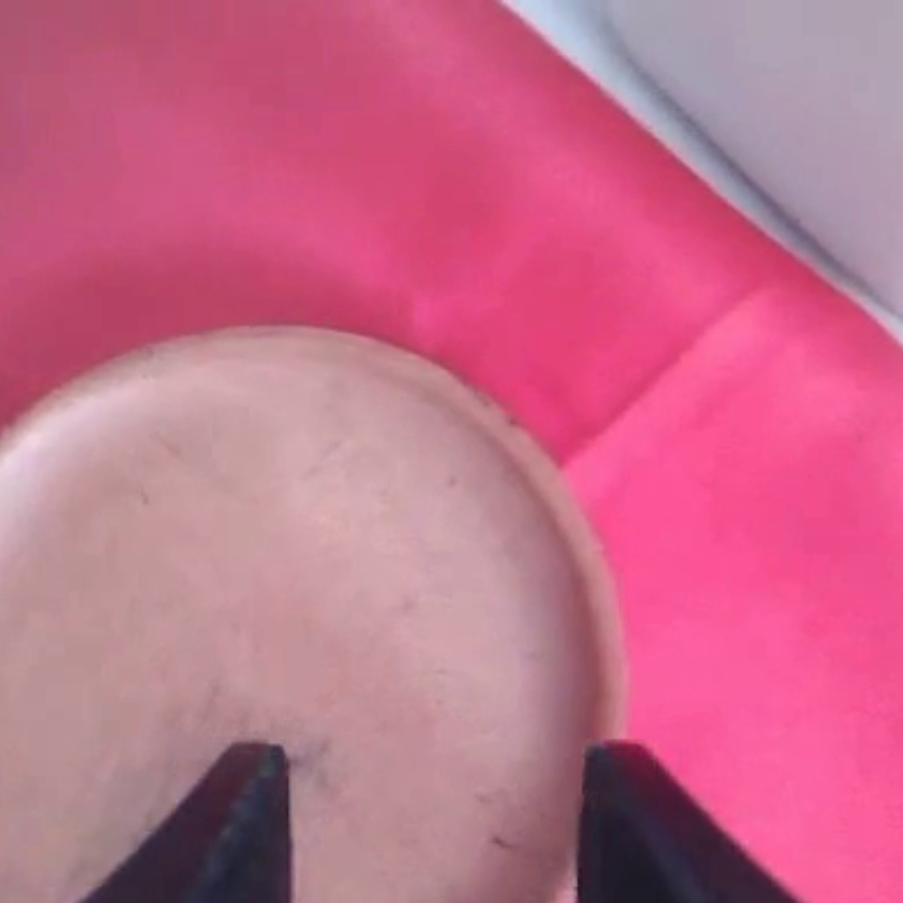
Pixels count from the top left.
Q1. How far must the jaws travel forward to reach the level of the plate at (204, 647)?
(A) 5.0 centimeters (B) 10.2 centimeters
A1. B

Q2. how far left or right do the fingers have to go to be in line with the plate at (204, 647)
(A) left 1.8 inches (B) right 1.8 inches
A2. A

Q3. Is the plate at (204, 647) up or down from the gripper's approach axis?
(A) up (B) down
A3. B

